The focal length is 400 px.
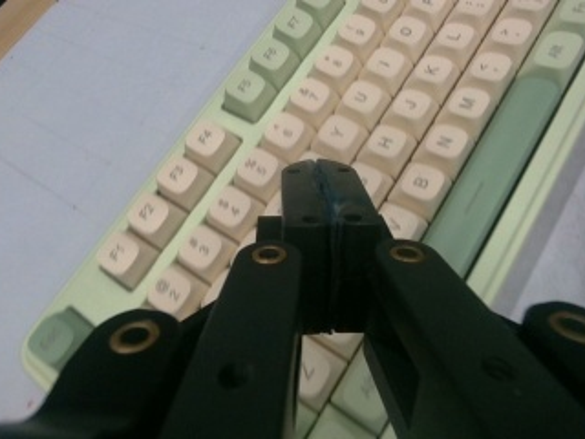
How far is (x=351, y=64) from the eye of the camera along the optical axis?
0.542ft

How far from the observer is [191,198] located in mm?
159

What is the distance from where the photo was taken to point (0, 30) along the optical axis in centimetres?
33.1

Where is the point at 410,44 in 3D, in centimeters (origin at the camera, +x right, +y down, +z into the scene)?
(4.9, -7.3, 16.5)

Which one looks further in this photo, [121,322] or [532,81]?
[532,81]

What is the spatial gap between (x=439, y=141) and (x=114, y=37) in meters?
0.23

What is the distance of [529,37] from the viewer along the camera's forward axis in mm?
155

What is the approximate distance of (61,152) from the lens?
9.24 inches

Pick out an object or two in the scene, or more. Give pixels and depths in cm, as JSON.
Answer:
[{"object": "cream letter keys", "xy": [419, 119], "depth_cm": 15.1}]

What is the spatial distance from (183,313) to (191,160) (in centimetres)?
6.3

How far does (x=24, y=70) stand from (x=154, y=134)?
0.14 m

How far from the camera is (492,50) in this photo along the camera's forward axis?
15.9 centimetres

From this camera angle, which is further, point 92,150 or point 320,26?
point 92,150

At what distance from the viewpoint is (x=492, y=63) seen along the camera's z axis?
0.502ft

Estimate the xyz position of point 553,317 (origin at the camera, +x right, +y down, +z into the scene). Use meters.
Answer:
(0.041, 0.016, 0.062)

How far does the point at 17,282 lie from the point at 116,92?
12.3 centimetres

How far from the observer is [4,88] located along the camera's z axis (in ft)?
0.90

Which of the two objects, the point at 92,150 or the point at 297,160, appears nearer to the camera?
the point at 297,160
